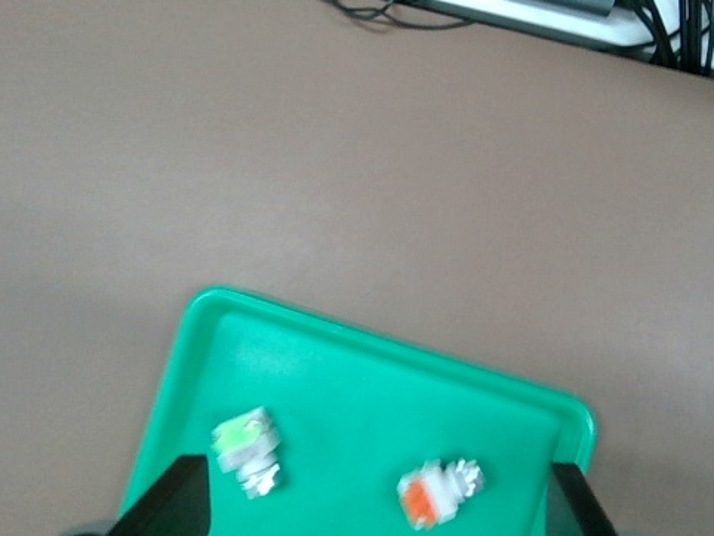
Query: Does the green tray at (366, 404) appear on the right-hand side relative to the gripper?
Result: nope
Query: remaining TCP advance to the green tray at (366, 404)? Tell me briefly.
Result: 11.8 inches or so.
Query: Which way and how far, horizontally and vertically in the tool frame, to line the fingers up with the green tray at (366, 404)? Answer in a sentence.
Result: Go 1.2 inches to the left and 2.7 inches down.
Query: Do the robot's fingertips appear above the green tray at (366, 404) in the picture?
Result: Nope.
